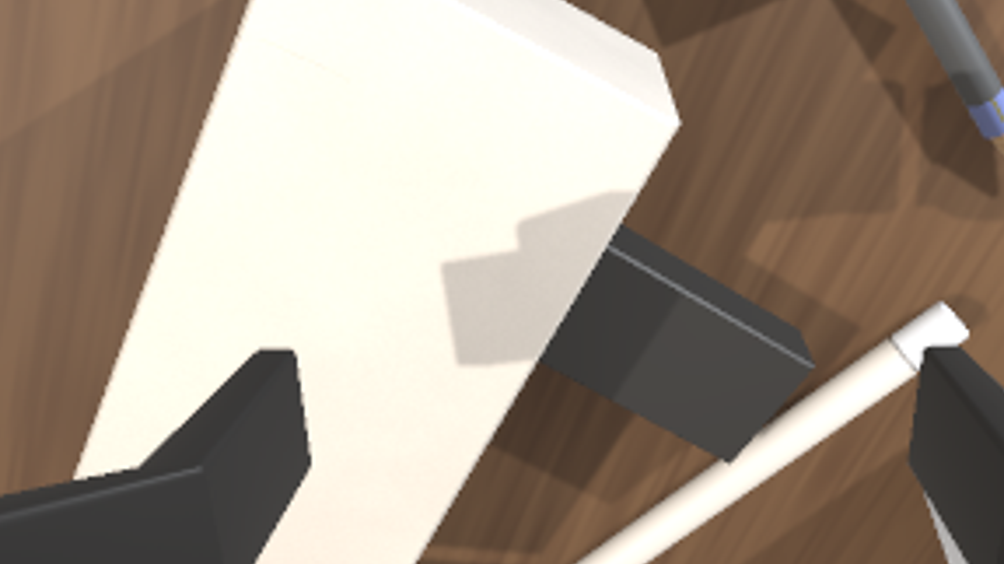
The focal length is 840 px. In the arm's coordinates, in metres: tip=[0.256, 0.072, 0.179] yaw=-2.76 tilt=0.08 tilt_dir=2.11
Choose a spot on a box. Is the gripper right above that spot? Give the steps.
Box: at (379, 246)
Where the gripper would land: (604, 200)
Gap right in the picture ≈ -0.036 m
Gap up in the picture ≈ 0.013 m, ignoring height (the point only appears below the landing spot because of the viewpoint)
Picture right, in the arm's axes = (cos(yaw), sin(yaw)) = (cos(-2.76), sin(-2.76)) = (-0.928, -0.372)
Picture up, in the arm's axes = (-sin(yaw), cos(yaw)) = (0.372, -0.928)
Move = gap right · picture right + gap up · picture up = -0.036 · (-0.928, -0.372) + 0.013 · (0.372, -0.928) = (0.038, 0.001) m
Goal = tip + move = (0.256, 0.072) + (0.038, 0.001) = (0.294, 0.073) m
Length of the move = √(0.038² + 0.001²) = 0.038 m
Lined up (within 0.02 m)? 0.038 ≥ 0.02, so no
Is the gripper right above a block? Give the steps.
Block: at (676, 348)
Where the gripper would land: (604, 200)
Gap right in the picture ≈ 0.016 m
Gap up in the picture ≈ -0.028 m
Picture right, in the arm's axes = (cos(yaw), sin(yaw)) = (cos(-2.76), sin(-2.76)) = (-0.928, -0.372)
Picture up, in the arm's axes = (-sin(yaw), cos(yaw)) = (0.372, -0.928)
Move = gap right · picture right + gap up · picture up = 0.016 · (-0.928, -0.372) + (-0.028) · (0.372, -0.928) = (-0.025, 0.020) m
Goal = tip + move = (0.256, 0.072) + (-0.025, 0.020) = (0.231, 0.092) m
Length of the move = √((-0.025)² + 0.020²) = 0.032 m
Lined up (within 0.02 m)? 0.032 ≥ 0.02, so no
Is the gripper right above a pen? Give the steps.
Pen: at (746, 471)
Where the gripper would land: (604, 200)
Gap right in the picture ≈ 0.034 m
Gap up in the picture ≈ -0.068 m
Picture right, in the arm's axes = (cos(yaw), sin(yaw)) = (cos(-2.76), sin(-2.76)) = (-0.928, -0.372)
Picture up, in the arm's axes = (-sin(yaw), cos(yaw)) = (0.372, -0.928)
Move = gap right · picture right + gap up · picture up = 0.034 · (-0.928, -0.372) + (-0.068) · (0.372, -0.928) = (-0.057, 0.050) m
Goal = tip + move = (0.256, 0.072) + (-0.057, 0.050) = (0.199, 0.122) m
Length of the move = √((-0.057)² + 0.050²) = 0.076 m
Lined up (within 0.02 m)? 0.076 ≥ 0.02, so no
